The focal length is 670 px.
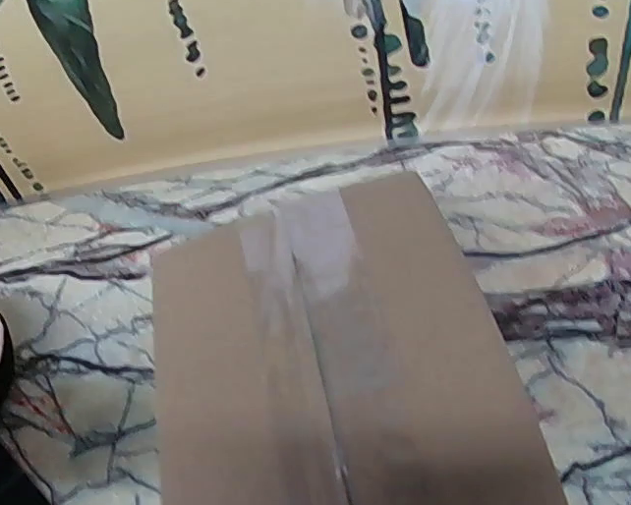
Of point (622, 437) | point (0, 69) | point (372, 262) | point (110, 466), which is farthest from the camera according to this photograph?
point (0, 69)

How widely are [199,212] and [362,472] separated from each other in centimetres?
40.3

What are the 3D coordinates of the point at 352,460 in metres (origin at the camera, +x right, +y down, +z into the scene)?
(0.013, 0.067, 0.208)

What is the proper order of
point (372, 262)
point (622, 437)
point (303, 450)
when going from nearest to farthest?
1. point (303, 450)
2. point (372, 262)
3. point (622, 437)

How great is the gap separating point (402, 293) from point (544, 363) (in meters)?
0.202

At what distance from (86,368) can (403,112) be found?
35.7 centimetres

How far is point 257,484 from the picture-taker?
8.30 inches

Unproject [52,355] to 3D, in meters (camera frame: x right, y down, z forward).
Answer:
(-0.208, 0.081, 0.494)

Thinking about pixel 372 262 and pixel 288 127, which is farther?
pixel 288 127

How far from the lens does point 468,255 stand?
1.575ft

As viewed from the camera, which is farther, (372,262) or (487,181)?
(487,181)

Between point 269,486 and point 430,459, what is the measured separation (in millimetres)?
54

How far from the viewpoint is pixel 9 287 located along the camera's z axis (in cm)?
56.4

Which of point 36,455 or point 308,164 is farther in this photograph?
point 308,164

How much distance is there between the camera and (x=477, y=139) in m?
0.570

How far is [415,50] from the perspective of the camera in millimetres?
551

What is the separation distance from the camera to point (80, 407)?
0.453 metres

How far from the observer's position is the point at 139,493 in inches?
15.58

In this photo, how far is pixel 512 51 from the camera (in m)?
0.544

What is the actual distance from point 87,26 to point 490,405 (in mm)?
486

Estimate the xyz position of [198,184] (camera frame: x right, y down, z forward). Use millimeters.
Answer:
(-108, -64, 608)

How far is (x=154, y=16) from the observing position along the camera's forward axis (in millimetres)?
533

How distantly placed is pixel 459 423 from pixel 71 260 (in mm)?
450
